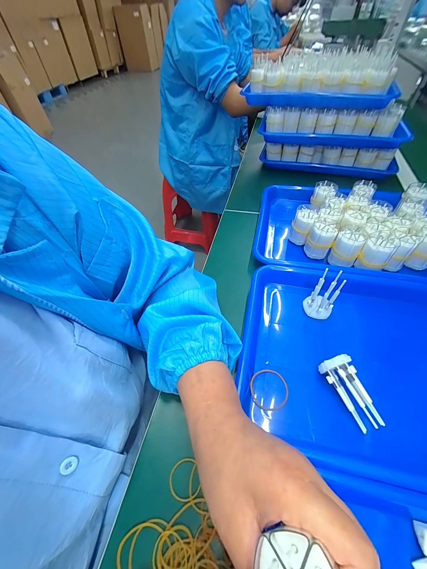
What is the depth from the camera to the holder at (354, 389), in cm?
26.3
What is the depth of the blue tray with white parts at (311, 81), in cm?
54.0
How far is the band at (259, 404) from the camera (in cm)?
28.1
